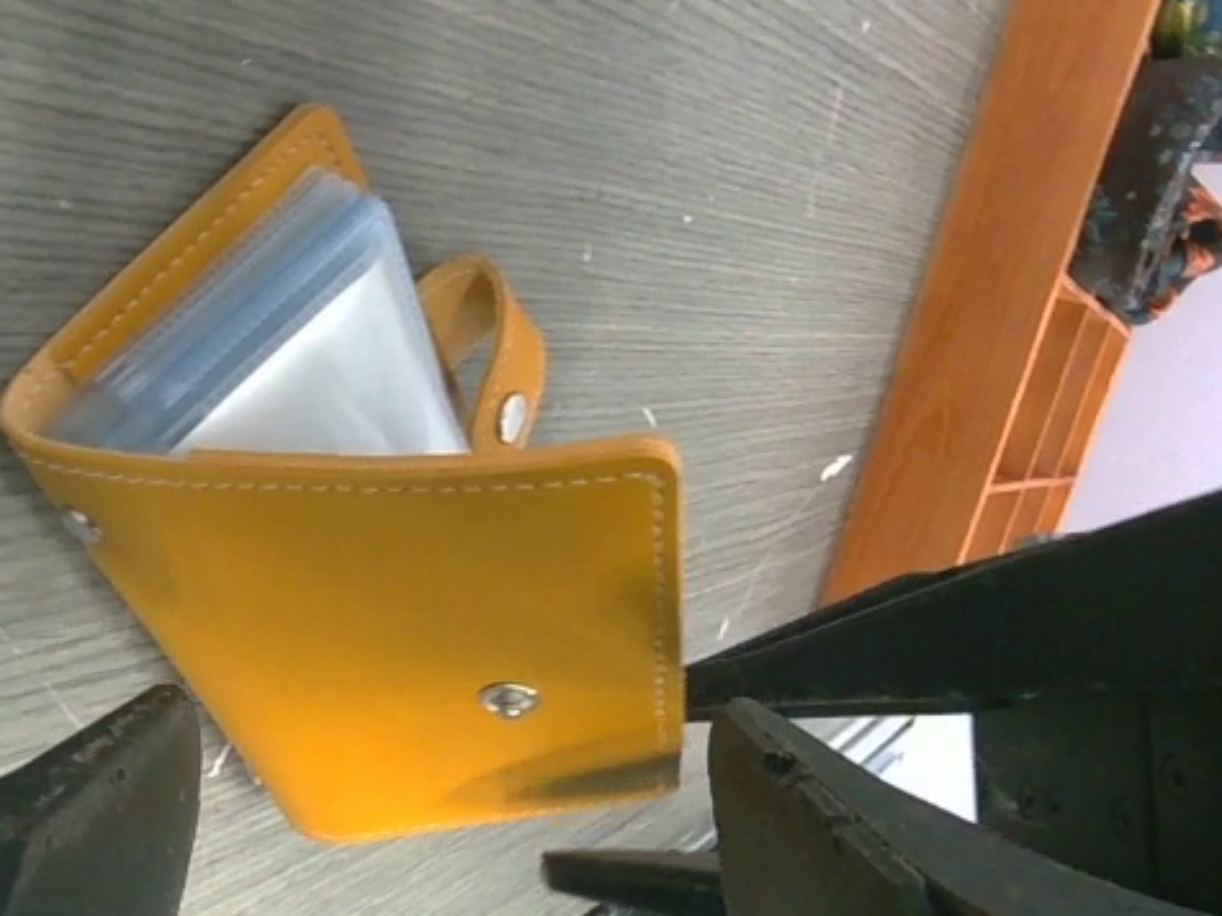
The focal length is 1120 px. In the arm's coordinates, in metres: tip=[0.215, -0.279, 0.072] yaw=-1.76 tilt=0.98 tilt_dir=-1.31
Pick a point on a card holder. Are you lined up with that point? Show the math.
Card holder: at (410, 611)
Going straight down, the gripper lands at: (443, 711)
Gap right in the image ≈ -0.007 m
Gap up in the image ≈ 0.018 m
Image right, in the arm's axes = (cos(yaw), sin(yaw)) = (cos(-1.76), sin(-1.76)) = (-0.188, -0.982)
Image up, in the arm's axes = (-sin(yaw), cos(yaw)) = (0.982, -0.188)
Move = gap right × image right + gap up × image up = -0.007 × (-0.188, -0.982) + 0.018 × (0.982, -0.188) = (0.019, 0.003) m
New position = tip + move = (0.215, -0.279) + (0.019, 0.003) = (0.234, -0.276) m
Distance to move = √(0.019² + 0.003²) = 0.019 m
Lined up (within 0.02 m)? 0.019 < 0.02, so yes
